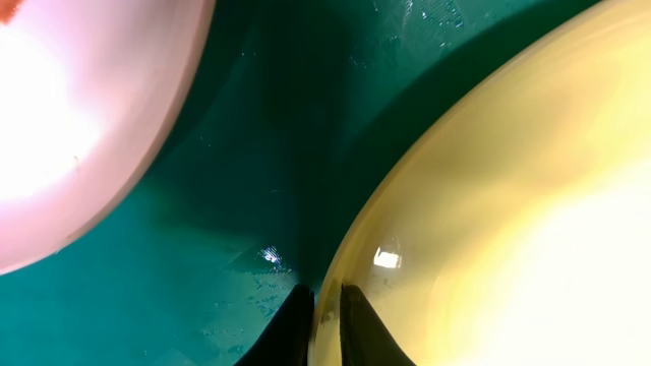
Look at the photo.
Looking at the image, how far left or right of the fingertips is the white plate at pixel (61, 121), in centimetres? 5.8 centimetres left
